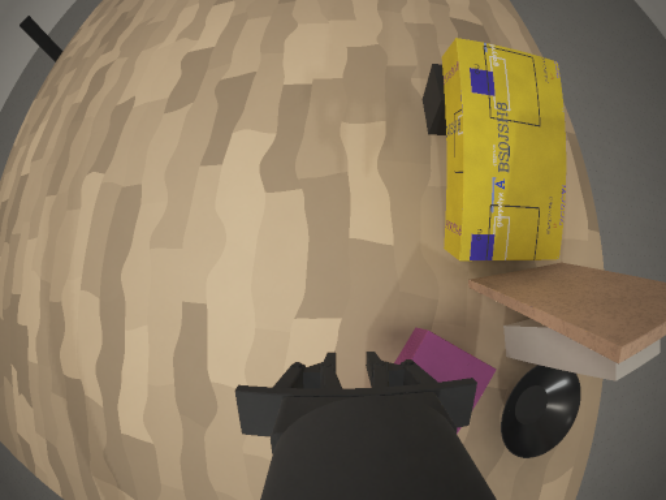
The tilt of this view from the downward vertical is 13°.
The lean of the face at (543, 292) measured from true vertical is 16°.
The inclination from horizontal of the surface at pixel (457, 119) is 89°.
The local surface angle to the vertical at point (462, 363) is 90°.
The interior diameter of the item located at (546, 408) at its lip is 10 centimeters.
